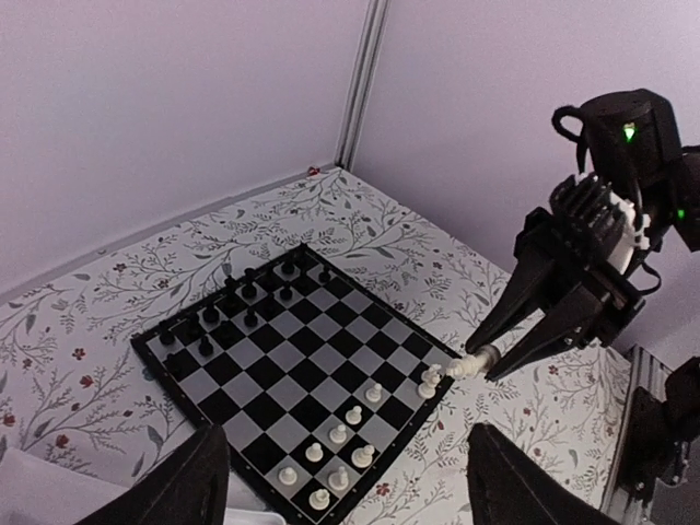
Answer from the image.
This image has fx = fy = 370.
As for the spot at pixel (x=321, y=511) and the spot at pixel (x=362, y=226), the farther away is the spot at pixel (x=362, y=226).
Weighing the spot at pixel (x=630, y=144) against the spot at pixel (x=504, y=241) for camera distance, the nearer is the spot at pixel (x=630, y=144).
Of the spot at pixel (x=440, y=255) and the spot at pixel (x=178, y=314), the one in front from the camera's view is the spot at pixel (x=178, y=314).
